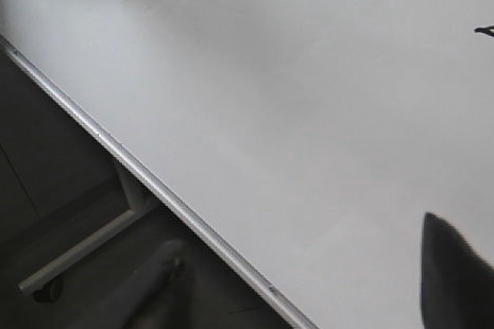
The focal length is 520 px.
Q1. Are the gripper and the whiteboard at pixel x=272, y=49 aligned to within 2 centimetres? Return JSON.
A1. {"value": false}

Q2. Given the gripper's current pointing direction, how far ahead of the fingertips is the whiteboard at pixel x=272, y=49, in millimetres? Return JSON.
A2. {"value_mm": 351}

